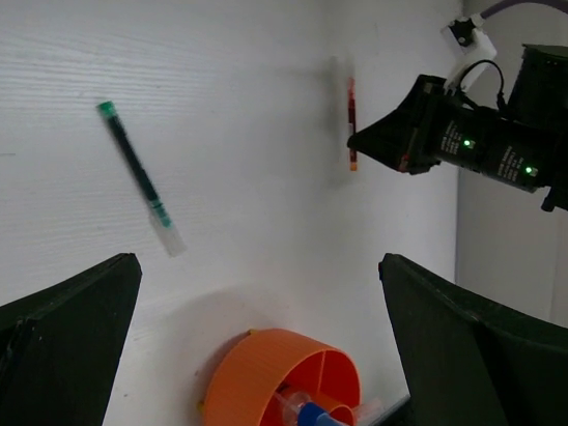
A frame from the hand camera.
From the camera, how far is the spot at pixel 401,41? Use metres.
About 0.589 m.
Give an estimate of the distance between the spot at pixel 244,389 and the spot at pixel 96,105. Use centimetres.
About 26.2 cm.
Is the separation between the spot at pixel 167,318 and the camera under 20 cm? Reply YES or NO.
NO
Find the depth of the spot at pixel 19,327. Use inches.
Its depth is about 3.2 in.
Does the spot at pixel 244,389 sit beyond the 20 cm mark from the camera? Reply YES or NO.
YES
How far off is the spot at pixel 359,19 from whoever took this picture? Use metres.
Estimated at 0.516 m.
